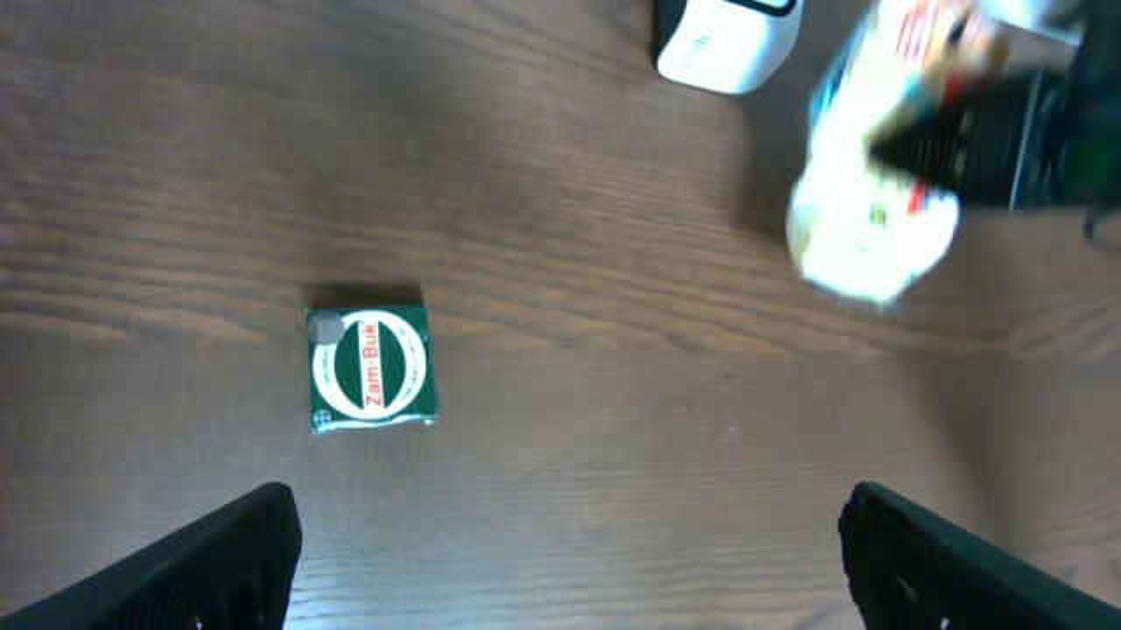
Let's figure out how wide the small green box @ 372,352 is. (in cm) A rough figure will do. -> 6 cm
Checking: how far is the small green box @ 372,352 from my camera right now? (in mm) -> 295 mm
